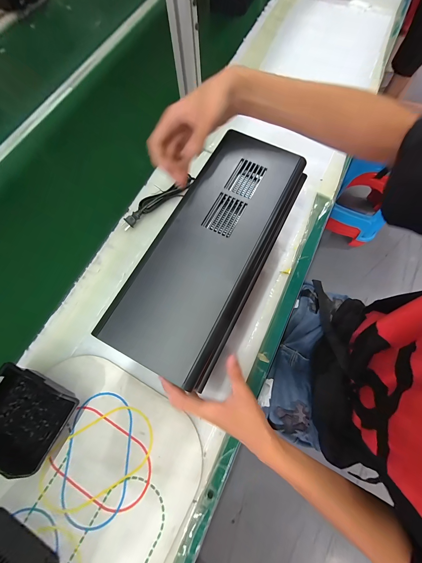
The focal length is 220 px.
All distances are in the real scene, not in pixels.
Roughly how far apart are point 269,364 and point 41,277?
0.54 metres

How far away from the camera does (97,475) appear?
0.36m

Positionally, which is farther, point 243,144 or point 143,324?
point 243,144

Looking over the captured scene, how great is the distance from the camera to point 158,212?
515 millimetres

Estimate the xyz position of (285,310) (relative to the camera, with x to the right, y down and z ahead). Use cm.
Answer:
(15.5, 5.9, 46.1)

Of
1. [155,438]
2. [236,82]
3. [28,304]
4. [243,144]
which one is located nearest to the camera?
[236,82]

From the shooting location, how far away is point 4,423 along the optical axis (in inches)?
14.42

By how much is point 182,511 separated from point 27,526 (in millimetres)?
236

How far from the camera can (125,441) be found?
0.38 m

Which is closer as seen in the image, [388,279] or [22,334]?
[22,334]

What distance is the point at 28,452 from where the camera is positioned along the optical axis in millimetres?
356

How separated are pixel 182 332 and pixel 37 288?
0.43 m

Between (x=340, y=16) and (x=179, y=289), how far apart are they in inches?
46.16

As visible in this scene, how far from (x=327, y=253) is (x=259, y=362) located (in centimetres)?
110.9

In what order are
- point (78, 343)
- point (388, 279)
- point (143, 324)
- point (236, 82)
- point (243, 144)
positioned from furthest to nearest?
point (388, 279) > point (78, 343) > point (243, 144) > point (236, 82) > point (143, 324)

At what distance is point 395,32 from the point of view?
759 mm

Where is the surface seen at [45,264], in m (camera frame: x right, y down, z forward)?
(-0.391, -0.040, 0.524)

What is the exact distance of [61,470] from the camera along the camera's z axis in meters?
0.36

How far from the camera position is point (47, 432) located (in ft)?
1.20

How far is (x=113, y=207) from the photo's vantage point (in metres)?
0.56

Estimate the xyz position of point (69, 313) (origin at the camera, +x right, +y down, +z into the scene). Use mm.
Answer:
(-285, 65, 446)

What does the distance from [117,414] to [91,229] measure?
42.5 cm

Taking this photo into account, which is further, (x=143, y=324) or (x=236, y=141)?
(x=236, y=141)
